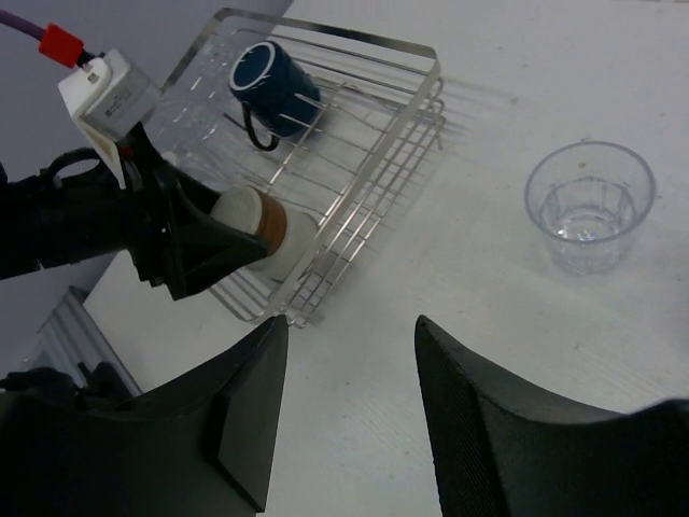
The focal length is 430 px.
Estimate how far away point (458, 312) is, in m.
0.397
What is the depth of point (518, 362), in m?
0.357
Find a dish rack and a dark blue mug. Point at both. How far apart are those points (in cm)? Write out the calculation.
Dish rack: at (348, 167), depth ≈ 52.5 cm
Dark blue mug: at (269, 81), depth ≈ 48.6 cm
Offset in the image plane ≈ 12.8 cm
Depth offset = 52.5 - 48.6 = 3.9 cm
Distance = √(offset in the image plane² + depth offset²) = √(12.8² + 3.9²) = 13.4 cm
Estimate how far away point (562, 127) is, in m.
0.413
